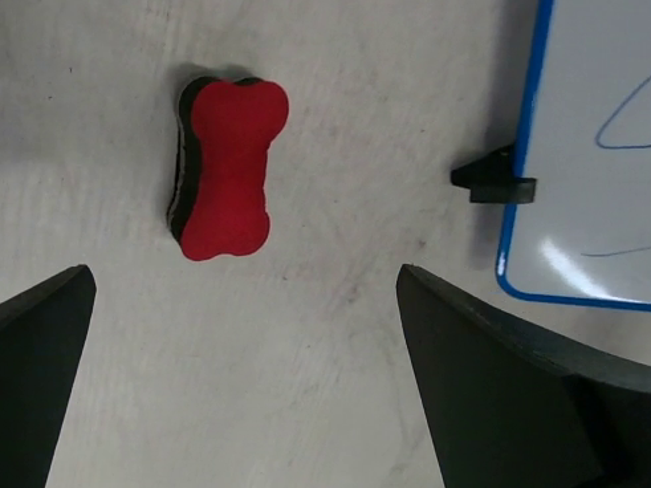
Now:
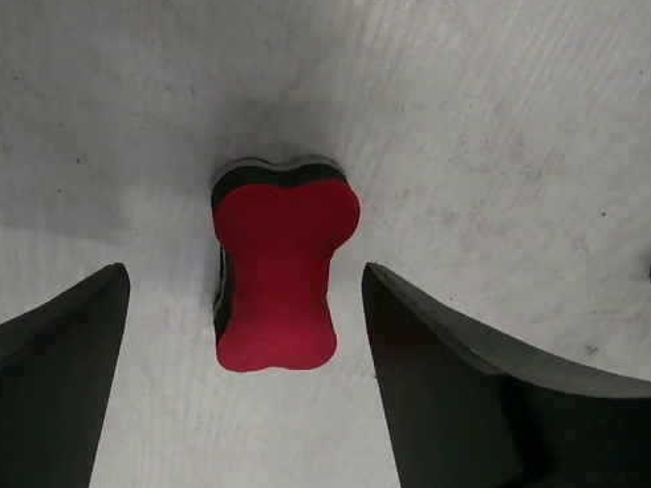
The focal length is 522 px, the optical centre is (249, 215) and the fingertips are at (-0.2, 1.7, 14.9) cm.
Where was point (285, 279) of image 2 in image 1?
[238, 166]
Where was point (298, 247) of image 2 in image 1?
[246, 140]
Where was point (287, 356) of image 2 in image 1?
[233, 242]
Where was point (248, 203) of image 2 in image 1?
[214, 98]
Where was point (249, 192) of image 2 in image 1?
[216, 89]
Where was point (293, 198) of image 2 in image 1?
[246, 95]
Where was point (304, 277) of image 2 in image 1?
[249, 168]
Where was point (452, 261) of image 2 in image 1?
[336, 168]
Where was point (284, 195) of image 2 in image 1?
[239, 92]
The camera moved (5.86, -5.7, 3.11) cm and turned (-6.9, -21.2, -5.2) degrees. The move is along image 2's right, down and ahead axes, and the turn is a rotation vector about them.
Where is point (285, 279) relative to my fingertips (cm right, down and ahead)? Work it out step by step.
In image 1: (238, 166)
Lens distortion: small
With the camera's turn undone = (238, 166) rotated by (6.9, 21.2, 5.2) degrees = (449, 104)
Disparity in y = 104 - 279 = -175 px
Pixels from centre = 104 - 215 = -111 px
Depth = (focal length · move down - pixels from centre · move ahead) / disparity = (522 · (-5.7) - (-111) · 3.11) / (-175) = (-2975.4 - (-345.21)) / (-175) = -2630.19 / (-175) = 15.0 cm
Right of the camera = (x - centre x) · depth / focal length = (285 - 249) · 15.0 / 522 = 1.0 cm
Down from the camera = (y - centre y) · depth / focal length = (279 - 215) · 15.0 / 522 = 1.8 cm
From the fingertips = (right, down, depth) - fingertips = (1.0, 1.8, 15.0) - (-0.2, 1.7, 14.9) = (1.2, 0.1, 0.1) cm
Would closing now pinch that exact spot? yes
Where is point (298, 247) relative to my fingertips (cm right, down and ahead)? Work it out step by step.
In image 1: (246, 140)
Lens distortion: small
With the camera's turn undone = (246, 140) rotated by (6.9, 21.2, 5.2) degrees = (462, 75)
Disparity in y = 75 - 247 = -172 px
Pixels from centre = 75 - 215 = -140 px
Depth = (focal length · move down - pixels from centre · move ahead) / disparity = (522 · (-5.7) - (-140) · 3.11) / (-172) = (-2975.4 - (-435.4)) / (-172) = -2540 / (-172) = 14.8 cm
Right of the camera = (x - centre x) · depth / focal length = (298 - 249) · 14.8 / 522 = 1.4 cm
Down from the camera = (y - centre y) · depth / focal length = (247 - 215) · 14.8 / 522 = 0.9 cm
From the fingertips = (right, down, depth) - fingertips = (1.4, 0.9, 14.8) - (-0.2, 1.7, 14.9) = (1.6, -0.8, -0.1) cm
Would closing now pinch that exact spot? maybe
